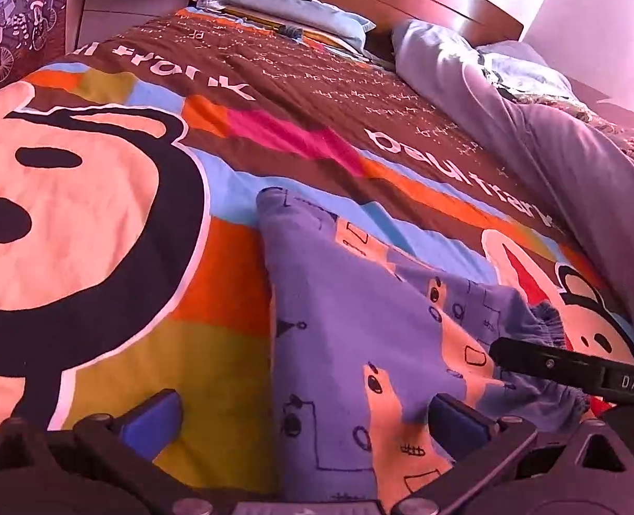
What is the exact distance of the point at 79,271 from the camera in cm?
16.2

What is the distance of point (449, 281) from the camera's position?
22.8 cm

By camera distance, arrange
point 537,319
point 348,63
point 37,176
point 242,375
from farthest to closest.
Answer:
point 348,63 > point 537,319 > point 37,176 > point 242,375

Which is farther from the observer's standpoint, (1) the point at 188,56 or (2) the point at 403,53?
(2) the point at 403,53

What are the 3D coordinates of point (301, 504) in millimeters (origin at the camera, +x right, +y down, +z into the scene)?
(-3, 42, 57)

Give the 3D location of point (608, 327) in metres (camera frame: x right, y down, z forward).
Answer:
(0.411, 0.083, 0.421)

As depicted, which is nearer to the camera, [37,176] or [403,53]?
[37,176]

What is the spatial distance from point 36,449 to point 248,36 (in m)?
1.067

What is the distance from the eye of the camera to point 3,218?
15.8 centimetres

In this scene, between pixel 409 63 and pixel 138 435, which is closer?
pixel 138 435

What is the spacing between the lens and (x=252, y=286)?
0.209m

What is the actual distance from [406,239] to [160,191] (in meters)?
0.203

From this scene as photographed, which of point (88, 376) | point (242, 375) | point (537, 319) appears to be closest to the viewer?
point (88, 376)

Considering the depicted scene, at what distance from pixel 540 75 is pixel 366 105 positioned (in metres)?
1.033

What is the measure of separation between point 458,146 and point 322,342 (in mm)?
715

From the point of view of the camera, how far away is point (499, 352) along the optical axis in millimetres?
198

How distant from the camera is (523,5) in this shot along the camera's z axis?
5.133 ft

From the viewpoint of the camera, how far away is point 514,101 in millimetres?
970

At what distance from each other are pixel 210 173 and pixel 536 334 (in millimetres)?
263

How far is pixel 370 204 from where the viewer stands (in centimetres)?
34.7

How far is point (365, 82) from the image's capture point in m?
0.905

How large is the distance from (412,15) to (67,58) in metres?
1.663

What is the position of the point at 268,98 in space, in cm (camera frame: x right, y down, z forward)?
(-6.4, -21.8, 49.5)
